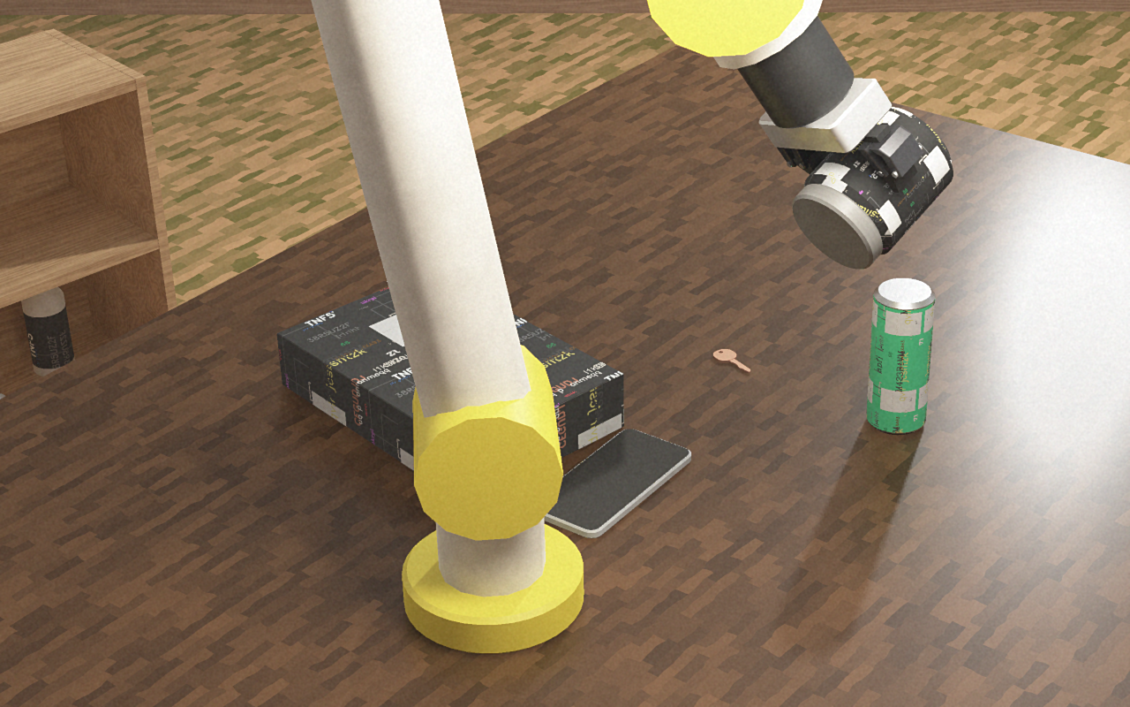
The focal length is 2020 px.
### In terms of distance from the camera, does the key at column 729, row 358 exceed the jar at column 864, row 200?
Yes

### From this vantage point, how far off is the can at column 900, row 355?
Close to 175 cm.

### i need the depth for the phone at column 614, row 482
173 cm or so.

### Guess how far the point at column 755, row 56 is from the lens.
That's 135 cm.

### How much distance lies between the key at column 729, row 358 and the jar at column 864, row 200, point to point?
I get 53 cm.

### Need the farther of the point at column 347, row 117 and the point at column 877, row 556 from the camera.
The farther one is the point at column 877, row 556.

